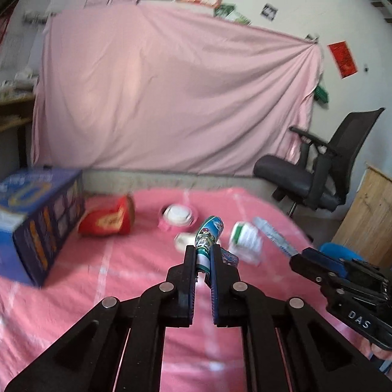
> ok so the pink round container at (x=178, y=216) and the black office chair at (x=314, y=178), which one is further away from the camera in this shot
black office chair
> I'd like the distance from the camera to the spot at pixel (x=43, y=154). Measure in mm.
890
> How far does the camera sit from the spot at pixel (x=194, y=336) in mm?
129
